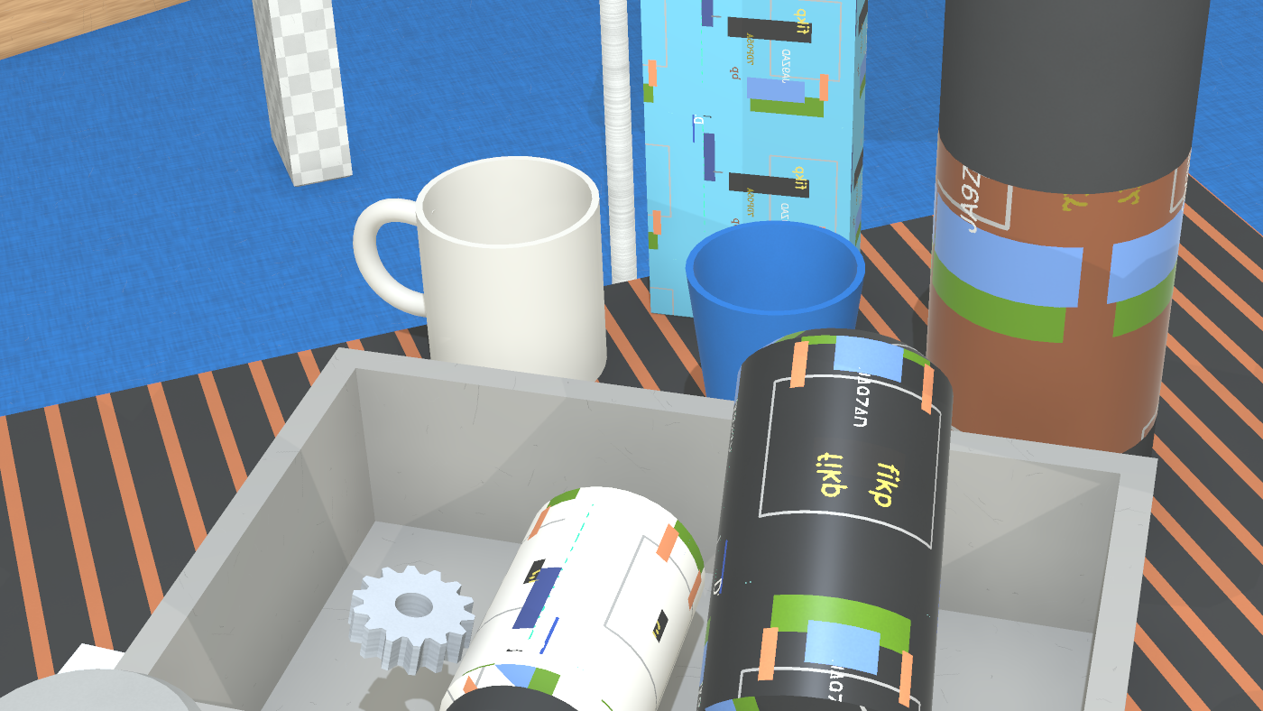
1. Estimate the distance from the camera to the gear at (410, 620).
The scene depth at the gear at (410, 620) is 68.3 centimetres.
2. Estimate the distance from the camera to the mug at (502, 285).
The scene depth at the mug at (502, 285) is 85.9 centimetres.
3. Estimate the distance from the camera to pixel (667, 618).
The scene depth at pixel (667, 618) is 70.7 centimetres.
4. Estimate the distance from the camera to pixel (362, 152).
The scene depth at pixel (362, 152) is 271.6 centimetres.
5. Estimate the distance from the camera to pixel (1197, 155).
The scene depth at pixel (1197, 155) is 263.8 centimetres.
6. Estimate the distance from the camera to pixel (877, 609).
The scene depth at pixel (877, 609) is 60.8 centimetres.
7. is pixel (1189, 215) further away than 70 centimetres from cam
Yes.
